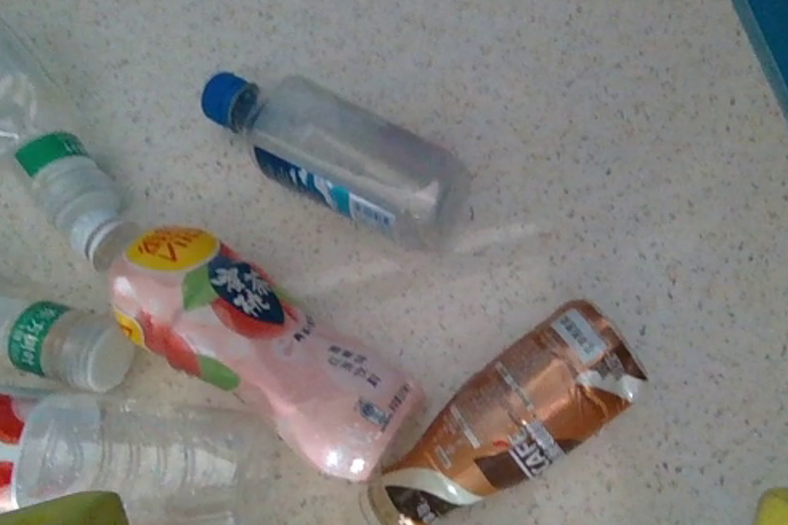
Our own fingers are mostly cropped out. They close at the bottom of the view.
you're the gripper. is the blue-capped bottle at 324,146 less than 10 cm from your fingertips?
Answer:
No.
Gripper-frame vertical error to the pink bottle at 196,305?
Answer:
You'd move 6.9 cm down.
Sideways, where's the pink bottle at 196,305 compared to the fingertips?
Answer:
Roughly 11.5 cm to the left.
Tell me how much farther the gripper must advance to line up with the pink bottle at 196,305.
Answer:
It's 20.0 cm.
